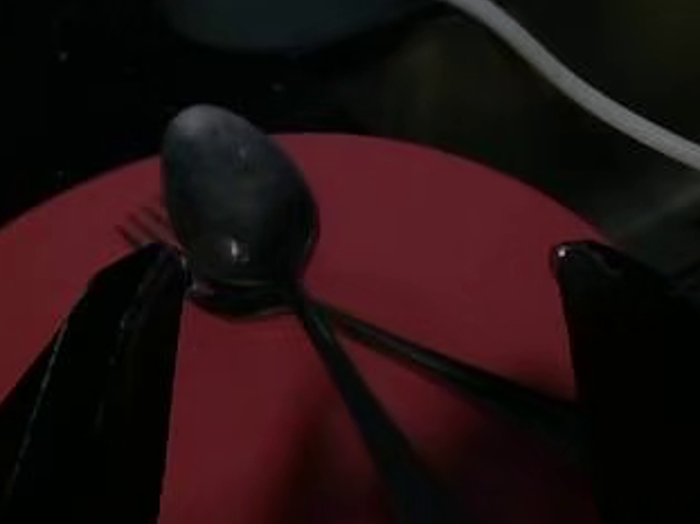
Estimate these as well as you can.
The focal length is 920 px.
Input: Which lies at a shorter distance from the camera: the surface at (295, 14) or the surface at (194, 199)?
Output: surface at (194, 199)
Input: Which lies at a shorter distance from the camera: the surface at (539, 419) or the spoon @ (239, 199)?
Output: surface at (539, 419)
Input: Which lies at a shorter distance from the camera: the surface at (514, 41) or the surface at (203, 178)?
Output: surface at (203, 178)
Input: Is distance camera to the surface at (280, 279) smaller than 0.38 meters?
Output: yes
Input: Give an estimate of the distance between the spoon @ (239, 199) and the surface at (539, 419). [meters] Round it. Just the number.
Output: 0.10
